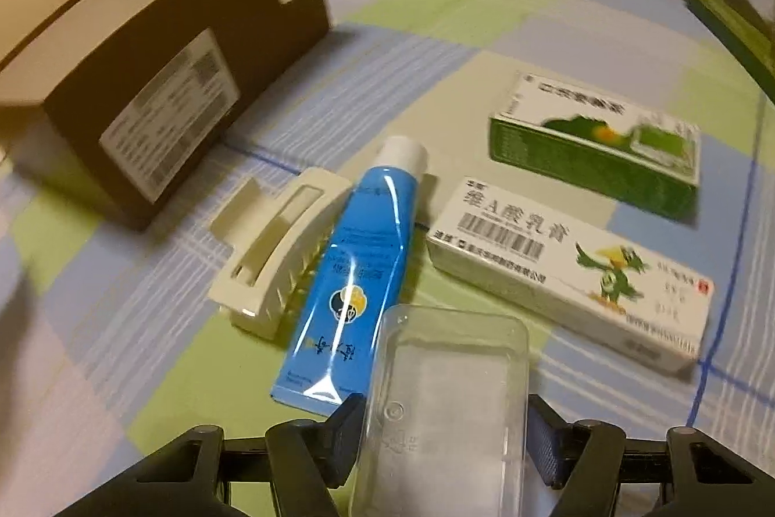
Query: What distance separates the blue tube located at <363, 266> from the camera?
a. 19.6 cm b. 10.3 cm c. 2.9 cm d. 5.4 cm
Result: a
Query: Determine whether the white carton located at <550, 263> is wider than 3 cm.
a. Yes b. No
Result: a
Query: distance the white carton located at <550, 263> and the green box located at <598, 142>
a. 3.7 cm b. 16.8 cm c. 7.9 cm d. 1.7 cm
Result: c
